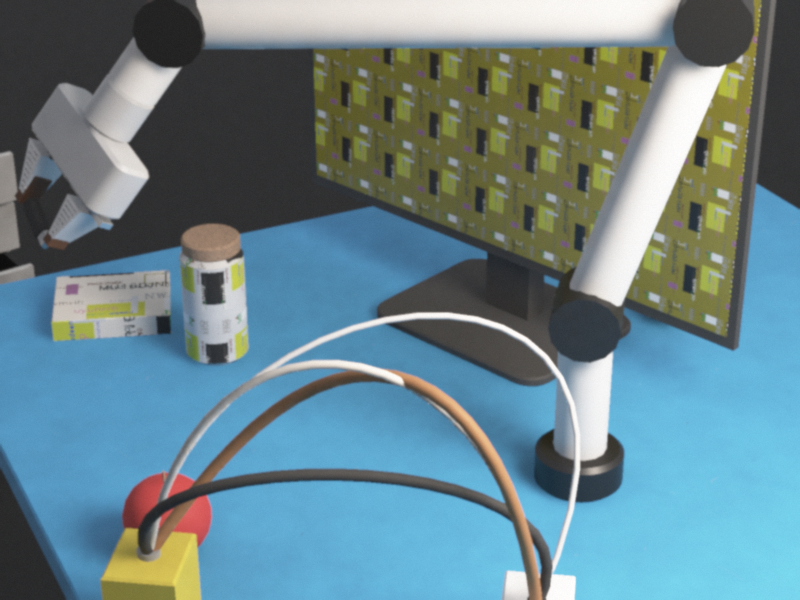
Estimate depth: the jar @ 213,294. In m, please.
1.58 metres

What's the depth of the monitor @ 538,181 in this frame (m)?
1.59 metres

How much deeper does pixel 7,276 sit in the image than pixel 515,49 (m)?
1.53 metres

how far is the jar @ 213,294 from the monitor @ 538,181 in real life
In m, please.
0.33 metres

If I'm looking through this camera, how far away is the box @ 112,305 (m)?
1.68 metres

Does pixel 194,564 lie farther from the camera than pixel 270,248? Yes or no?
no

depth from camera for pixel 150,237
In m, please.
3.93 metres

